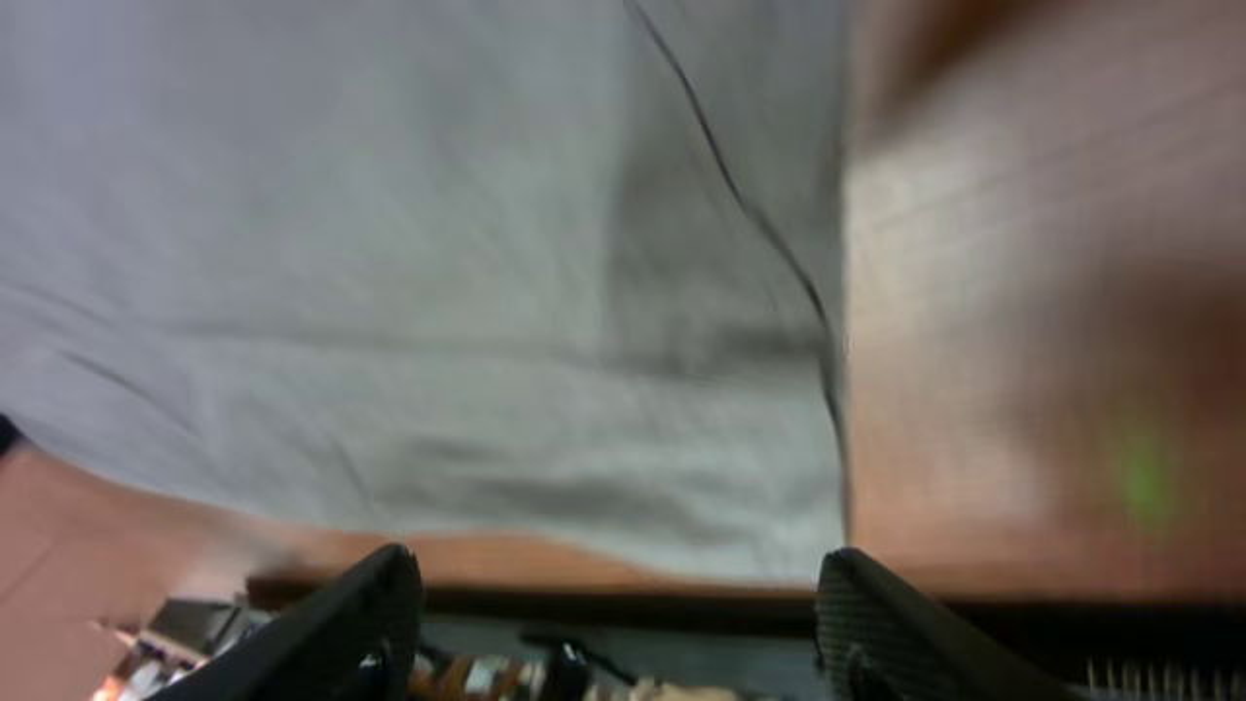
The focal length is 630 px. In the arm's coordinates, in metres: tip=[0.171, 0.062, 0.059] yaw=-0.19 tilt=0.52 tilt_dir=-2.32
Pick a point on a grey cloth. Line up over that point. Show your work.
Grey cloth: at (403, 302)
Going straight down, the gripper lands at: (710, 277)
Error right in the image ≈ -0.085 m
Error up in the image ≈ -0.034 m
Image right, in the arm's axes = (cos(yaw), sin(yaw)) = (cos(-0.19), sin(-0.19)) = (0.982, -0.189)
Image up, in the arm's axes = (-sin(yaw), cos(yaw)) = (0.189, 0.982)
Move = error right * image right + error up * image up = -0.085 * (0.982, -0.189) + (-0.034) * (0.189, 0.982) = (-0.090, -0.017) m
Goal = tip + move = (0.171, 0.062) + (-0.090, -0.017) = (0.081, 0.045) m
Distance to move = sqrt((-0.090)^2 + (-0.017)^2) = 0.092 m
Lined up before the move (within 0.02 m)? 0.092 >= 0.02, so no
